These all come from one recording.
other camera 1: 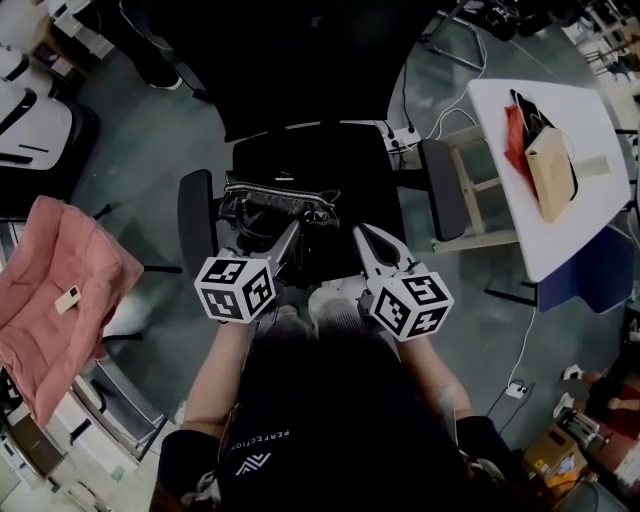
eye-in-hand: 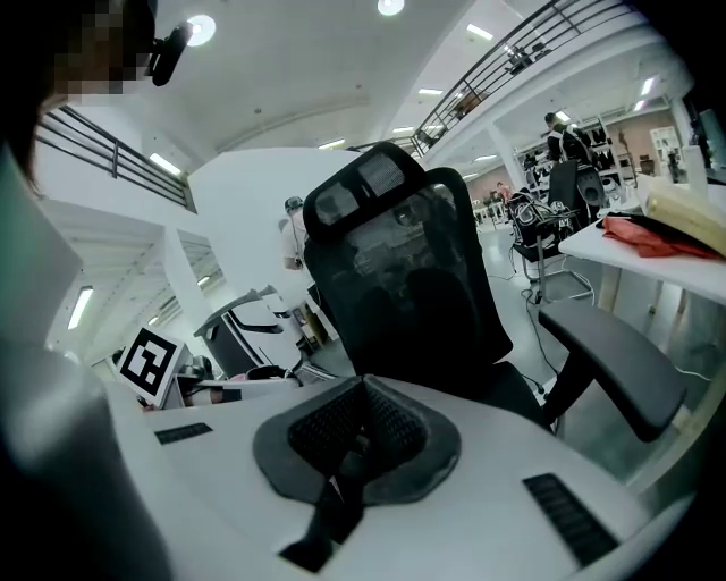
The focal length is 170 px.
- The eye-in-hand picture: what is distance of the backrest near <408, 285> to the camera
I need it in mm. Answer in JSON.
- {"answer_mm": 435}
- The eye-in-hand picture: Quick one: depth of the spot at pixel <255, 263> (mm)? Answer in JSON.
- {"answer_mm": 2181}
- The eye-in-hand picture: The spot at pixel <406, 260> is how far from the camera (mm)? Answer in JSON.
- {"answer_mm": 428}
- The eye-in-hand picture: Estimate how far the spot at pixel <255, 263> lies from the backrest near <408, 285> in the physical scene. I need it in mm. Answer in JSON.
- {"answer_mm": 2430}
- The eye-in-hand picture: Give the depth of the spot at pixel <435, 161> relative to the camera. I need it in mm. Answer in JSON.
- {"answer_mm": 3685}
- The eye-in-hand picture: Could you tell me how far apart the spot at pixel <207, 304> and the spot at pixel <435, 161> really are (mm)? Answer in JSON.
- {"answer_mm": 5493}
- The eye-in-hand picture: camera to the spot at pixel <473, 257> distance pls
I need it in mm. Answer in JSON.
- {"answer_mm": 365}
